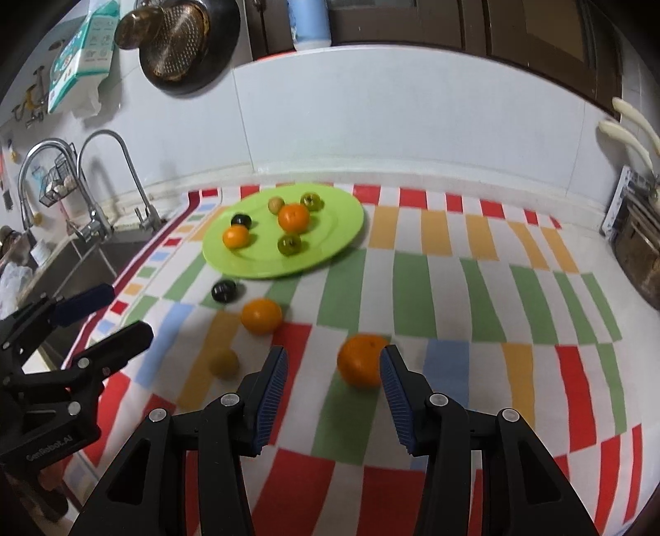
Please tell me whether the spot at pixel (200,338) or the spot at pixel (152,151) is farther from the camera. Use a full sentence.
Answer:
Of the spot at pixel (200,338) and the spot at pixel (152,151), the more remote from the camera is the spot at pixel (152,151).
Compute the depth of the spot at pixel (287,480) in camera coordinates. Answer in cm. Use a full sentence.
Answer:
The spot at pixel (287,480) has a depth from the camera of 13.3 cm.
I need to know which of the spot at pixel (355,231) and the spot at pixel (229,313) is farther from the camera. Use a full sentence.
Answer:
Comparing how far the spot at pixel (355,231) and the spot at pixel (229,313) are from the camera, the farther is the spot at pixel (355,231).
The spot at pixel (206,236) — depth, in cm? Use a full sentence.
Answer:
Seen from the camera, the spot at pixel (206,236) lies at a depth of 32.0 cm.
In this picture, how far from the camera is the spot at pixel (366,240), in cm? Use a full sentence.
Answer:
From the viewpoint of this photo, the spot at pixel (366,240) is 30.6 cm away.
